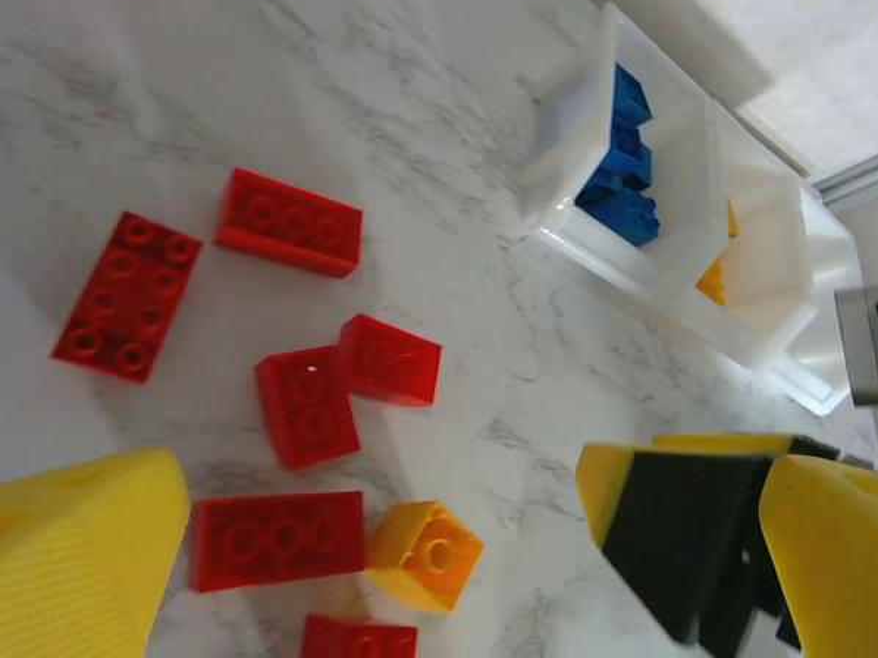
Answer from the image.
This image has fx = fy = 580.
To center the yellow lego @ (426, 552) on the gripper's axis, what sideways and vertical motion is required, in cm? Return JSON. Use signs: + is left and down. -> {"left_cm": 1.9, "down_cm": 13.0}
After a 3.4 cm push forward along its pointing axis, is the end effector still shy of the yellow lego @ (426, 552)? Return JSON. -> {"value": true}
